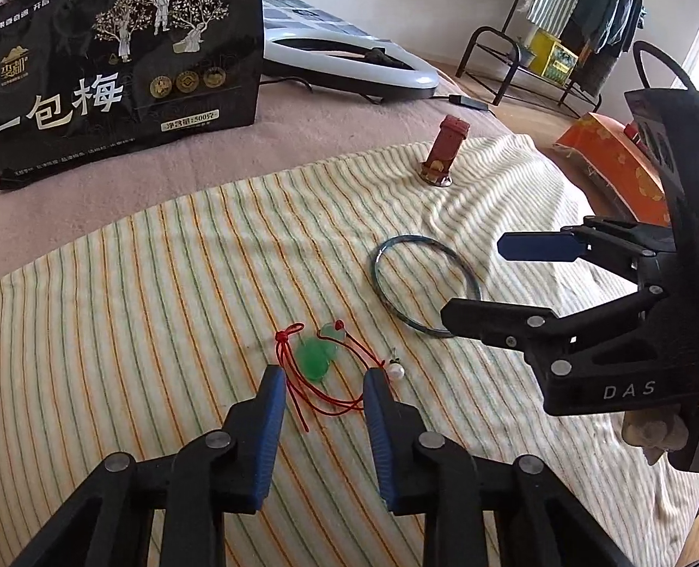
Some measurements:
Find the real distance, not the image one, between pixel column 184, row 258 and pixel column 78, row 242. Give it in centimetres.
About 7.0 centimetres apart.

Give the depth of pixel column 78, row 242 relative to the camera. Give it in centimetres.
Close to 14.3 centimetres.

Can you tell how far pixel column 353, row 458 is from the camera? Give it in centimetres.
Depth: 12.8 centimetres.

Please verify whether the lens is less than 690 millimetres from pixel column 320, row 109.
Yes

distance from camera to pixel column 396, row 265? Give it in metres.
That's 0.192 metres.

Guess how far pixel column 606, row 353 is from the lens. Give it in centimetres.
Close to 8.5 centimetres.

